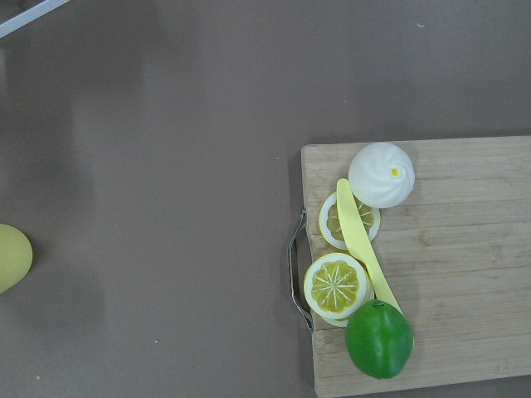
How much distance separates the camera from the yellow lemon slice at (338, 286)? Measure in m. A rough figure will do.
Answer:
The camera is 0.34 m from the yellow lemon slice at (338, 286).
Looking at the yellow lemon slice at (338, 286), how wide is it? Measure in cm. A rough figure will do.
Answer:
About 6 cm.
